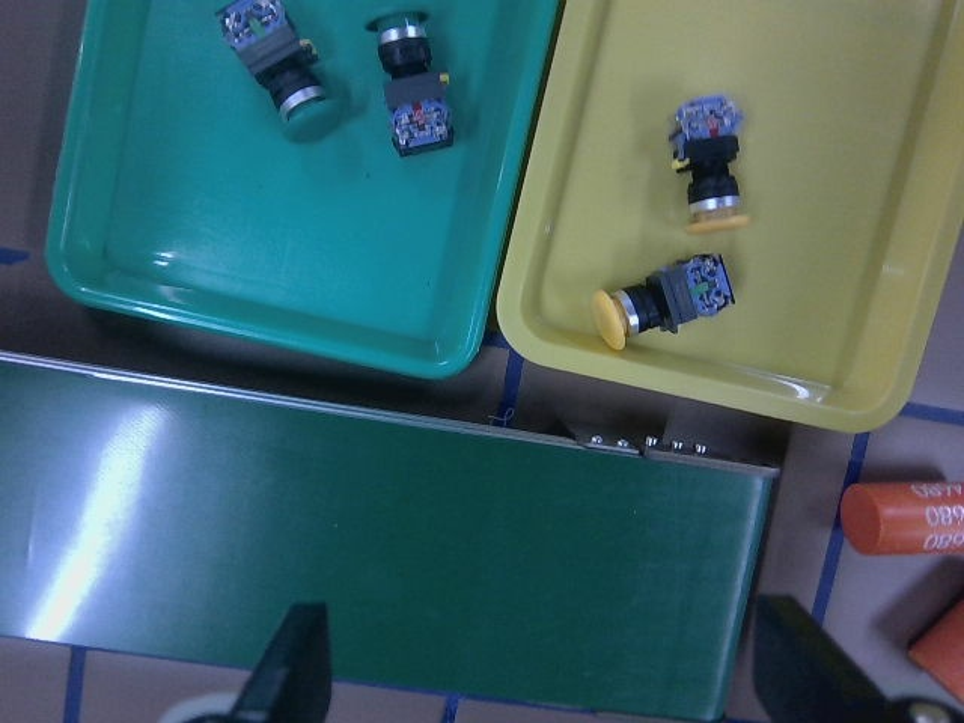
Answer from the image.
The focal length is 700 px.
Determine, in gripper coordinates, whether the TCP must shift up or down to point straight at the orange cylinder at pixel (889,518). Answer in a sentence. For pointing at the orange cylinder at pixel (889,518), the required vertical shift in the gripper's frame is down.
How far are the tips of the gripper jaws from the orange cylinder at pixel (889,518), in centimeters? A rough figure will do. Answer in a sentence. From the end effector fingertips to the orange cylinder at pixel (889,518) it is 36 centimeters.
